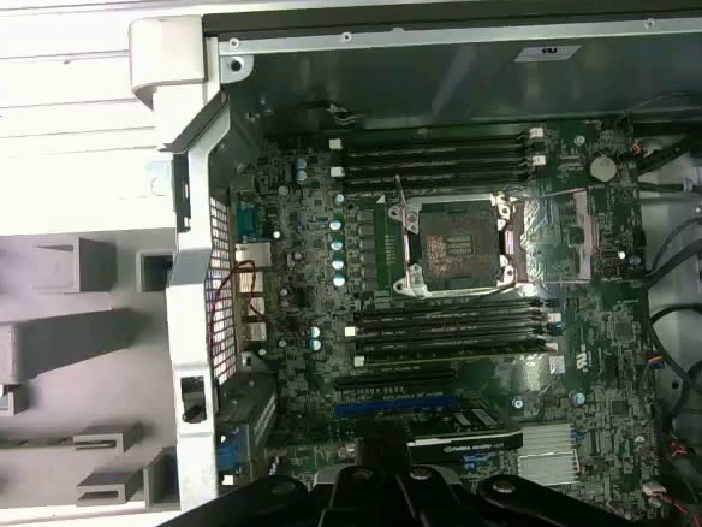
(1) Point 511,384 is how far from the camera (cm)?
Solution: 35.6 cm
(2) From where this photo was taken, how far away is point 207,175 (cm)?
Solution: 22.2 cm
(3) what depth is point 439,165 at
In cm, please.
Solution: 35.9 cm
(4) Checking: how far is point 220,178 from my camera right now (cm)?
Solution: 27.7 cm
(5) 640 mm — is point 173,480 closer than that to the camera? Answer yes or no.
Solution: Yes
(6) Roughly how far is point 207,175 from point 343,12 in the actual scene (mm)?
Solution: 96 mm
